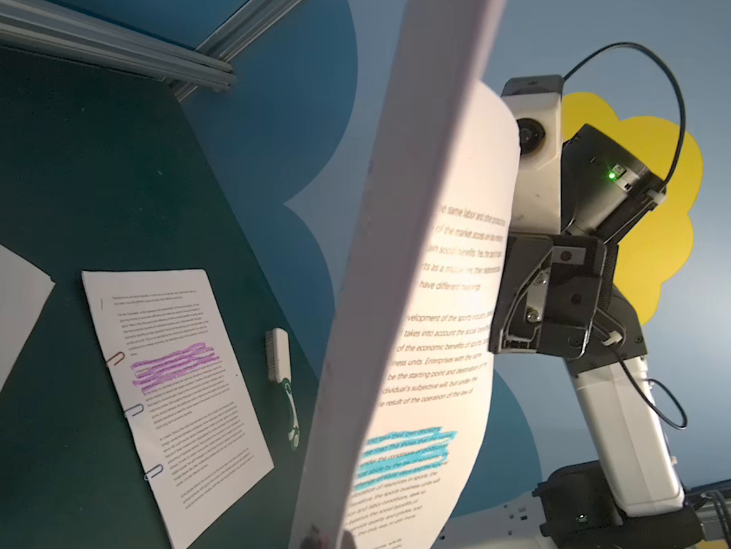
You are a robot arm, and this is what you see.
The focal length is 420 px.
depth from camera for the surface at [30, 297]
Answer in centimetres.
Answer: 36.0 centimetres
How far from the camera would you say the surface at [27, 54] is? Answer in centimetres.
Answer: 45.5 centimetres
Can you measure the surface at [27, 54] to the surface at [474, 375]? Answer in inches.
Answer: 22.8 inches
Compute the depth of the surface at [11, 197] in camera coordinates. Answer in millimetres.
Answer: 378 millimetres
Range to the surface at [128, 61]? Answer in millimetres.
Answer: 506 millimetres
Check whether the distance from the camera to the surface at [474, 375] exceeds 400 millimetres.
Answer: no
